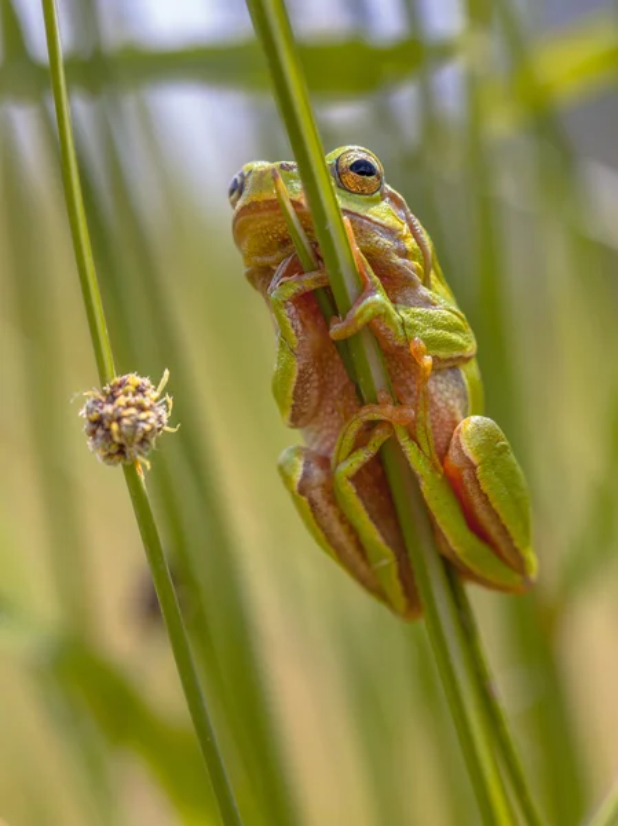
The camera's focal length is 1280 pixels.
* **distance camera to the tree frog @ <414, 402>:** 10.7 cm
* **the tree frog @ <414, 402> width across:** 1.7 cm
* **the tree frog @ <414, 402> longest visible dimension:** 3.8 cm
